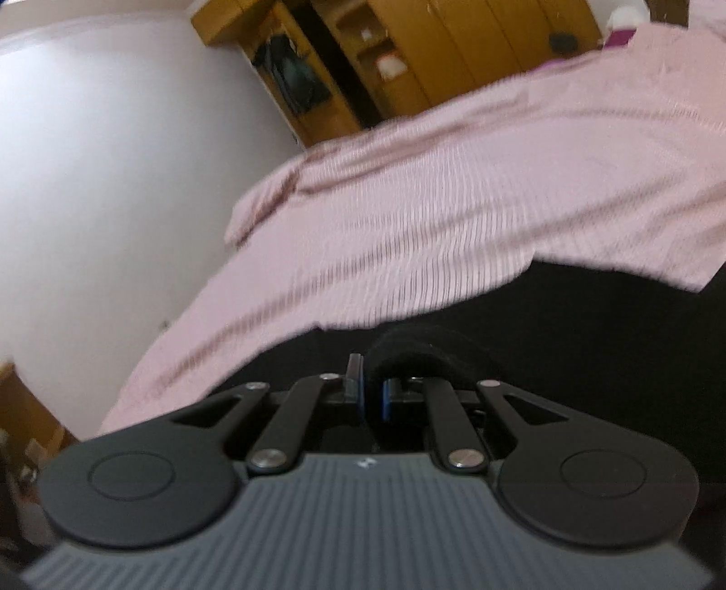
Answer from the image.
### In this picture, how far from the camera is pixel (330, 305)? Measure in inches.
roughly 17.2 in

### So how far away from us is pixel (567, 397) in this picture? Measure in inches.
roughly 7.0 in

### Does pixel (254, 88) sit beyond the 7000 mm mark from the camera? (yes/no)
no

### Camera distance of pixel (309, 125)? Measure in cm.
roughly 328.8 cm

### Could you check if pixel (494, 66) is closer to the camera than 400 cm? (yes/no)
yes

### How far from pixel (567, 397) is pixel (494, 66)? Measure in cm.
roughly 291.6 cm

